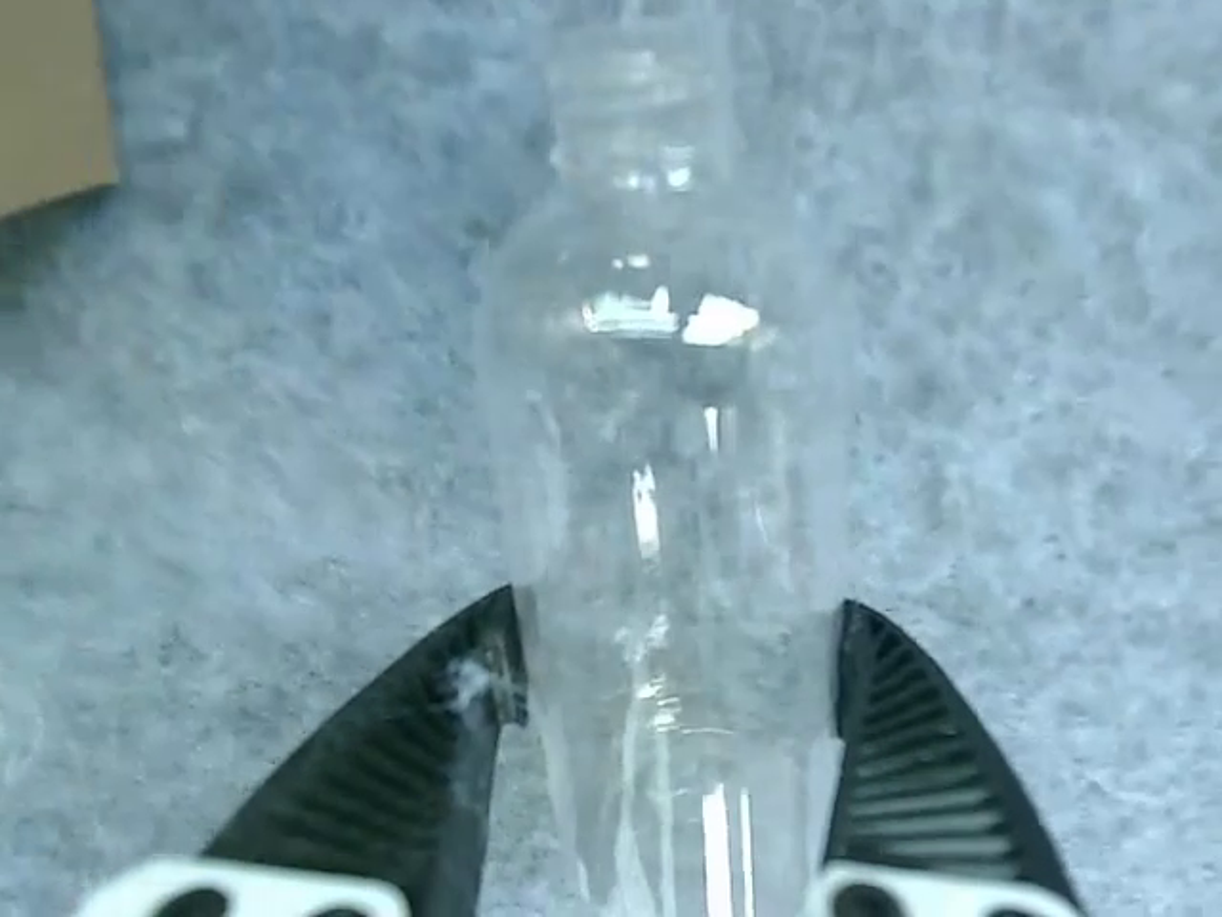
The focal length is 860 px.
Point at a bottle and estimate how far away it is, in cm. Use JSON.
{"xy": [663, 333], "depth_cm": 11.8}
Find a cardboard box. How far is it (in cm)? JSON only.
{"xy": [58, 144], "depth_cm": 10.1}
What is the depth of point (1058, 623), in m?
0.143
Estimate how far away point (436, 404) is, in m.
0.130
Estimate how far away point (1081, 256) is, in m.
0.117
